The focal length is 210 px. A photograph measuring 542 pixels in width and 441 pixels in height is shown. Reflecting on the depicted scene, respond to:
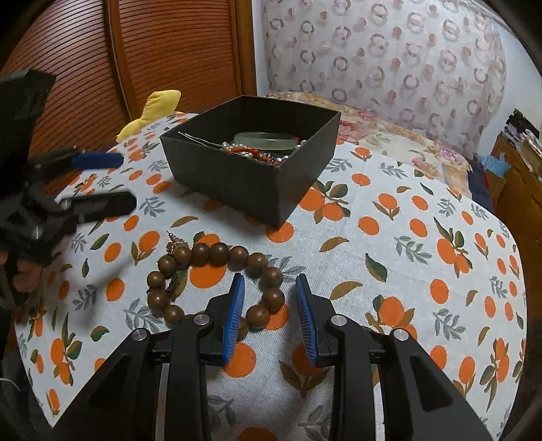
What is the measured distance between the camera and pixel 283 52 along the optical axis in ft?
4.926

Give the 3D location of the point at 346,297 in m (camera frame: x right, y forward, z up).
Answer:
(0.049, 0.123, -0.044)

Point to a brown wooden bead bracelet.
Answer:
[210, 252]

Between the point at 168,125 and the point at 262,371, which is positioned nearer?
the point at 262,371

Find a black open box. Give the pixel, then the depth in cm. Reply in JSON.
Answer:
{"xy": [237, 183], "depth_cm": 14.6}

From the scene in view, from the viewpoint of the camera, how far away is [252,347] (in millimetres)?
107

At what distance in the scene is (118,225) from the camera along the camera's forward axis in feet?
0.564

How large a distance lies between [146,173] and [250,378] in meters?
0.247

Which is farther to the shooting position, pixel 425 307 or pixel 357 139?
pixel 357 139

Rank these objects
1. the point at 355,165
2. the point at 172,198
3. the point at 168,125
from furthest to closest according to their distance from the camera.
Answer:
the point at 168,125
the point at 355,165
the point at 172,198

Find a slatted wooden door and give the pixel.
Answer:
(169, 51)

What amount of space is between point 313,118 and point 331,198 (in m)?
0.093

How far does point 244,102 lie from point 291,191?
0.159m

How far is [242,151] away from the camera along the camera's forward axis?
7.20 inches

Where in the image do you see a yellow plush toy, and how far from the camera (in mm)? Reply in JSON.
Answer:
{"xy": [152, 108], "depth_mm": 450}

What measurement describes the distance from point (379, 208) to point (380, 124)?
1110 mm

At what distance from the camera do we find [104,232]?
0.166 metres

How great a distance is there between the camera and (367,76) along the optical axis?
131.5 centimetres

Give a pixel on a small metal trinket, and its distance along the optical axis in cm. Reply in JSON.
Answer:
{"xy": [176, 242], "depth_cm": 15.0}

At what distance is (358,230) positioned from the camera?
0.513ft

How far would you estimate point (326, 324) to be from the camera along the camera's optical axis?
0.076 metres

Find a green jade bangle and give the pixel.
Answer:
[267,139]

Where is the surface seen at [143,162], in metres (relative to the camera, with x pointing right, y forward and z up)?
(-0.179, 0.246, 0.095)
